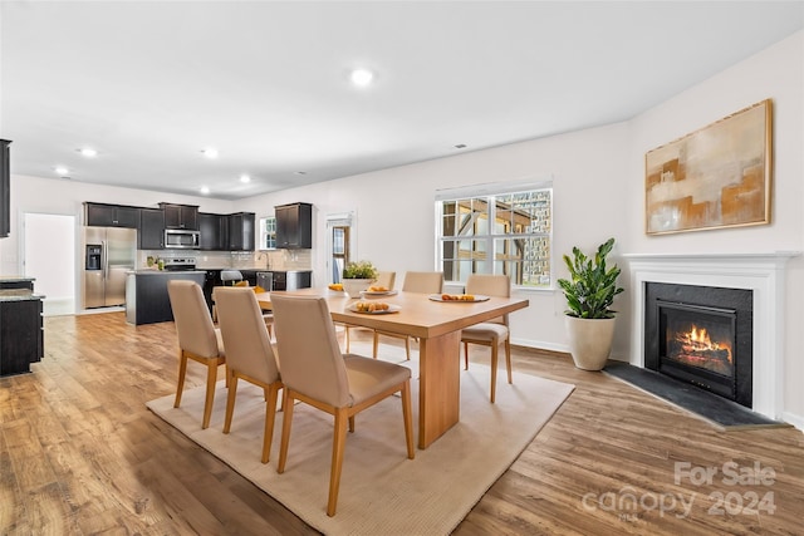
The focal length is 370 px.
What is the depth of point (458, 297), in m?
2.588
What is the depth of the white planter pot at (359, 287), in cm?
272.5
